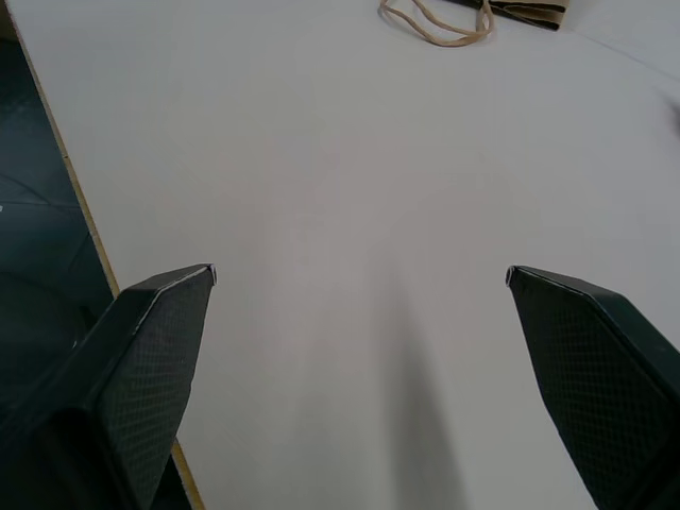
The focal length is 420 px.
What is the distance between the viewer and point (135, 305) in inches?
2.72

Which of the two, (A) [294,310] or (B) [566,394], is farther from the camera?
(A) [294,310]

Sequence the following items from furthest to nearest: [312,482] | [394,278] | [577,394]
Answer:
[394,278] → [312,482] → [577,394]

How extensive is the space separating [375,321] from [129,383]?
11.1 cm

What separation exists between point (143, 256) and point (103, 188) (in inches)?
2.01

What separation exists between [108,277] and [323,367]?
0.091 metres

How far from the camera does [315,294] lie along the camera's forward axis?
6.56 inches

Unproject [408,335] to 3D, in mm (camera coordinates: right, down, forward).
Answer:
(28, 31, 158)

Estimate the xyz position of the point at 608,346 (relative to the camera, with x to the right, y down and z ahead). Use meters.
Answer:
(0.043, 0.015, 0.065)

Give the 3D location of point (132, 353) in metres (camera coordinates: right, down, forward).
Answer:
(-0.030, 0.015, 0.061)

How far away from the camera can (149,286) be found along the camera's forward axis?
0.251 feet

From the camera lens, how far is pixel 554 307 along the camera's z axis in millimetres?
82

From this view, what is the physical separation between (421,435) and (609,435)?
0.079 m

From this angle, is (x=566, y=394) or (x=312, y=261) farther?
(x=312, y=261)

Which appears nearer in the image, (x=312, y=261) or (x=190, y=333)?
(x=190, y=333)

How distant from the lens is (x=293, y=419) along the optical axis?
135mm

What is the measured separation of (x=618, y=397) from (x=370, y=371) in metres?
0.093

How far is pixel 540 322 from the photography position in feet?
0.286

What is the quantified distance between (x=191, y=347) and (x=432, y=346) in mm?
97

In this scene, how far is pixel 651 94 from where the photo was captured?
29.6 centimetres

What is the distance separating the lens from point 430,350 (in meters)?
0.154

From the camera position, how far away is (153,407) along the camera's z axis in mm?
67

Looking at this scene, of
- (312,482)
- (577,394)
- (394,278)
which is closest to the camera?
(577,394)
